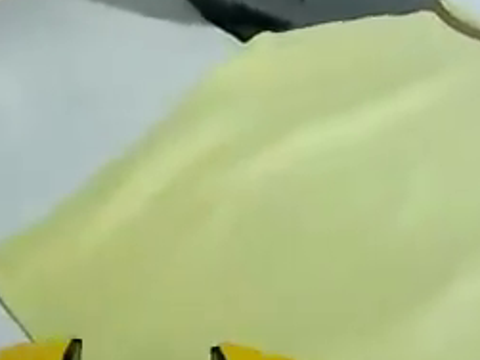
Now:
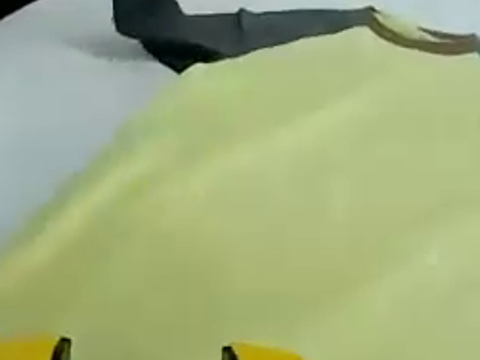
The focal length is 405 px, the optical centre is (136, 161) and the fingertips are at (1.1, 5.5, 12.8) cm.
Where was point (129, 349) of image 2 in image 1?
[168, 340]
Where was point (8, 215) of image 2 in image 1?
[50, 185]
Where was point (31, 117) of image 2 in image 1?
[75, 79]
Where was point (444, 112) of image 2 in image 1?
out of view
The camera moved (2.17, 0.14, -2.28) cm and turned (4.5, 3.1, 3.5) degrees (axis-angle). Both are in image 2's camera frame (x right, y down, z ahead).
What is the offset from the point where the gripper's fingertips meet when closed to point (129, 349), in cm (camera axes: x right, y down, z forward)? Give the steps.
In image 1: (168, 340)
Lens distortion: too large to triangulate
Estimated depth ≈ 17.1 cm
Right of the camera ≈ -0.4 cm
Down from the camera ≈ 8.6 cm
From the fingertips = (right, down, depth) - fingertips = (-0.4, 8.6, 17.1) - (1.1, 5.5, 12.8) = (-1.5, 3.1, 4.3) cm
Is that point where the fingertips would close? no
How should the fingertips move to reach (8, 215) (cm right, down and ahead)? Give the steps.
In image 1: (50, 185)
Lens distortion: too large to triangulate
Estimated depth ≈ 25.7 cm
Right of the camera ≈ -8.5 cm
Down from the camera ≈ 3.6 cm
From the fingertips = (right, down, depth) - fingertips = (-8.5, 3.6, 25.7) - (1.1, 5.5, 12.8) = (-9.6, -1.9, 12.9) cm
Is that point where the fingertips would close? no
